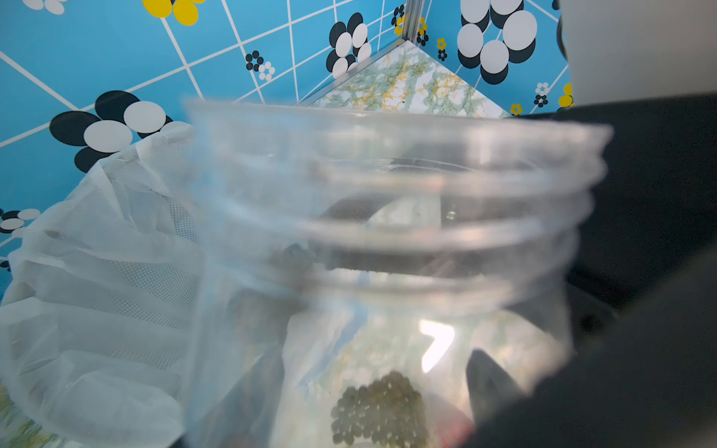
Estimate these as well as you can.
Operator: How far must I push the gripper forward so the fingertips line up with the white plastic bag at x=98, y=302, in meters? Tell me briefly.
Robot: The white plastic bag at x=98, y=302 is 0.093m ahead.
Operator: To grab the white plastic bag at x=98, y=302, do I steer left or right? Tell me briefly.
Robot: left
